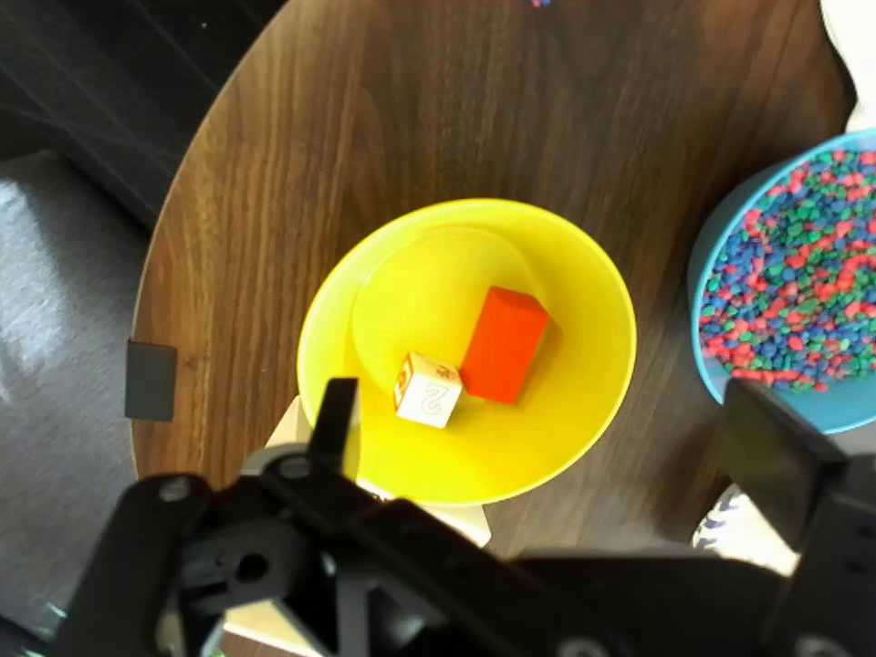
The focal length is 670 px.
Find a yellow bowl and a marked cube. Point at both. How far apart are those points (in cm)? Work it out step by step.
Yellow bowl: at (435, 283), depth: about 39.1 cm
Marked cube: at (429, 392), depth: about 38.4 cm
Offset in the image plane: about 6.4 cm
Depth offset = 39.1 - 38.4 = 0.7 cm
Straight-line distance = sqrt(offset in the image plane^2 + depth offset^2) = sqrt(6.4^2 + 0.7^2) = 6.4 cm
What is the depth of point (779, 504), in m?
0.134
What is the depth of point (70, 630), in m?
0.080
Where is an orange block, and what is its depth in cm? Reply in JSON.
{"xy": [503, 347], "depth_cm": 37.8}
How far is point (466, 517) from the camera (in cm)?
40.0
